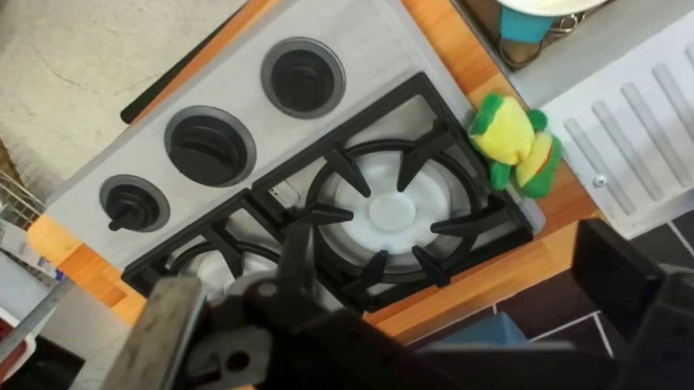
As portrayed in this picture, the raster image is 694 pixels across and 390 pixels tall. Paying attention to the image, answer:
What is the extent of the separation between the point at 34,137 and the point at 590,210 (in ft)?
3.706

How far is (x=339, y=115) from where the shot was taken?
0.930 feet

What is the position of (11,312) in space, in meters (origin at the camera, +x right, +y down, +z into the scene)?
(-0.657, 0.231, 0.974)

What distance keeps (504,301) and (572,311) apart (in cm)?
5.3

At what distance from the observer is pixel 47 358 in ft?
4.537

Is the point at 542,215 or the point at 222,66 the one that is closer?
the point at 222,66

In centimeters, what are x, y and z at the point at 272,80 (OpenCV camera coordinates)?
(-4.2, -6.5, 27.4)

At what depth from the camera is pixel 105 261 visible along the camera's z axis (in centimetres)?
41.2

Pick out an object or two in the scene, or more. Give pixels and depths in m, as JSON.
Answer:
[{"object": "green-and-yellow plushie", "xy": [507, 137], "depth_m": 0.270}, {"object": "stove", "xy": [353, 8], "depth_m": 0.252}]

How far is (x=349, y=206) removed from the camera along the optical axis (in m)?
0.313

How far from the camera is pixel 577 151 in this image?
11.77 inches

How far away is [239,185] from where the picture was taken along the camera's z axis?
31.8 cm

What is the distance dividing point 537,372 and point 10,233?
3.922 ft

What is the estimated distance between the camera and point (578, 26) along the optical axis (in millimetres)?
323

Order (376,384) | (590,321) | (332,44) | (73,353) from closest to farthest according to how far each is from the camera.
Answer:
1. (376,384)
2. (332,44)
3. (590,321)
4. (73,353)

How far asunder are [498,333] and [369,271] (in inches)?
3.73

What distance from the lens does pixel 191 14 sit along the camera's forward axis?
34.21 inches

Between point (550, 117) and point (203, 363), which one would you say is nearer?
point (203, 363)
